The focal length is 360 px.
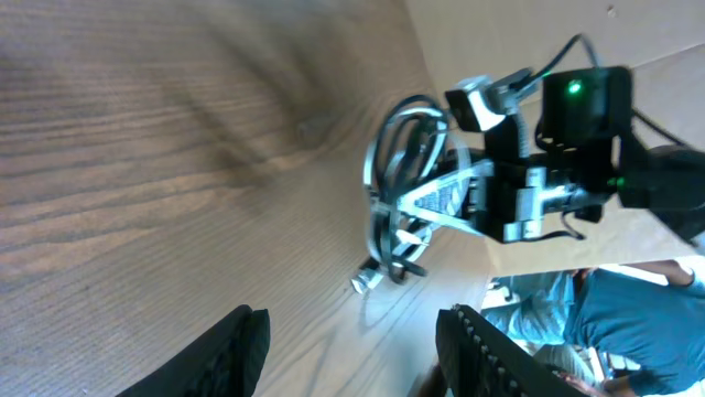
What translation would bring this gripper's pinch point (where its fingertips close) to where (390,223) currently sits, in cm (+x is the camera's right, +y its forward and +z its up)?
(2.6, 15.5, 1.7)

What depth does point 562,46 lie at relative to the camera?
71.7cm

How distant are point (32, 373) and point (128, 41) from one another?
0.237 m

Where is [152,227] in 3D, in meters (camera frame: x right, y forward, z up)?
(-0.151, 0.266, -0.022)

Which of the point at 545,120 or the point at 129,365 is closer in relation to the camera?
the point at 129,365

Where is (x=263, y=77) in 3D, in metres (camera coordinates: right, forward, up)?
(-0.102, 0.398, 0.135)

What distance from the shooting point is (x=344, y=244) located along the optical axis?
0.450 metres

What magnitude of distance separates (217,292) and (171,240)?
0.188 feet

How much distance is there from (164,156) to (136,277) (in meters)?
0.097

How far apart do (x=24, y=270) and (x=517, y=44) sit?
33.50 inches

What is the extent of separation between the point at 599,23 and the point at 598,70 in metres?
0.521

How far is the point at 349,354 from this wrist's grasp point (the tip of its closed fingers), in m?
0.349

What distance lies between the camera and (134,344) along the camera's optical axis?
0.786 ft

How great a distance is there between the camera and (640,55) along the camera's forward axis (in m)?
0.664

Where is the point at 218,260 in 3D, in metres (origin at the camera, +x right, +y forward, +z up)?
(-0.116, 0.304, -0.053)

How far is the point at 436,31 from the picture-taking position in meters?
0.822

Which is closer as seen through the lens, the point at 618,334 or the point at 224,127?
the point at 224,127

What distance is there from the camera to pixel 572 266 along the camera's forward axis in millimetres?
859

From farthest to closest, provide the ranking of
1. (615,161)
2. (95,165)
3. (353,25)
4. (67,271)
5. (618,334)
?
(618,334) → (353,25) → (615,161) → (95,165) → (67,271)

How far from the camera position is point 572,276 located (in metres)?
1.572

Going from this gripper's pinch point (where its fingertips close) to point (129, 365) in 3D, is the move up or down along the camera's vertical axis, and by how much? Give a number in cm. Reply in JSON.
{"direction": "down", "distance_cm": 7.7}

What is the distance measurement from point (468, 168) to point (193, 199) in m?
0.227

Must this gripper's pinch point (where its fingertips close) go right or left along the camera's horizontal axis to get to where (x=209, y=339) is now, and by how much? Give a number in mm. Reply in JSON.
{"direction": "left", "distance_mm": 29}

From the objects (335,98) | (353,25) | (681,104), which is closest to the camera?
(335,98)

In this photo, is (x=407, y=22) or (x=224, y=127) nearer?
(x=224, y=127)

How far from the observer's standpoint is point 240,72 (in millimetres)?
372

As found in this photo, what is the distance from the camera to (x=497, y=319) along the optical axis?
1.853 meters
